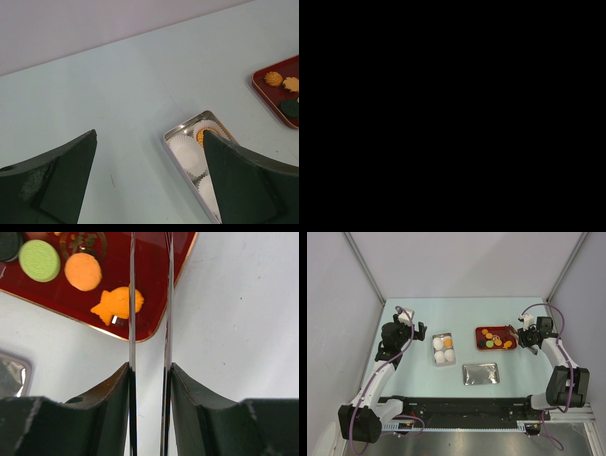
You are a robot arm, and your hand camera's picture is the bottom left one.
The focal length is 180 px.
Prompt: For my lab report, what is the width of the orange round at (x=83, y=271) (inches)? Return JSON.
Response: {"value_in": 1.7}

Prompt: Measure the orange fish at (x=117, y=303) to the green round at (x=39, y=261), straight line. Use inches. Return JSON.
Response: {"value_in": 4.0}

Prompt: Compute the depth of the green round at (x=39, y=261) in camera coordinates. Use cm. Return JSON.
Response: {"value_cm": 20.6}

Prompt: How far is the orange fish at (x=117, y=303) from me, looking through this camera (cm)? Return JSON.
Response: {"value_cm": 20.8}

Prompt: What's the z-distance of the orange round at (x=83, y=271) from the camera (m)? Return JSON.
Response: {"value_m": 0.210}

